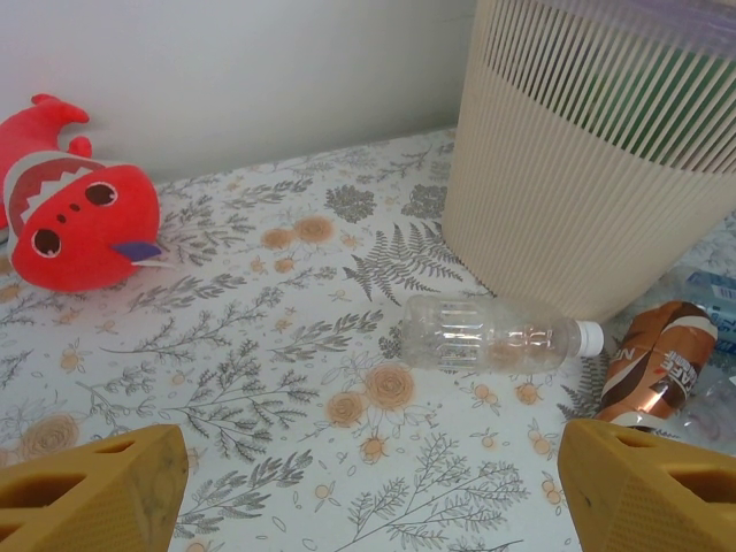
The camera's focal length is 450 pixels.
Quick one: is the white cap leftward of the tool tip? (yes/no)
no
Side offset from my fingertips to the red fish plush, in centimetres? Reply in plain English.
23.4 cm left to line up with the red fish plush.
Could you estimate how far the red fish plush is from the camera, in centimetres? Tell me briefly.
Looks like 36.5 cm.
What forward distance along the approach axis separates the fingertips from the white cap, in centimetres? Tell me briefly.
Something like 24.8 cm.
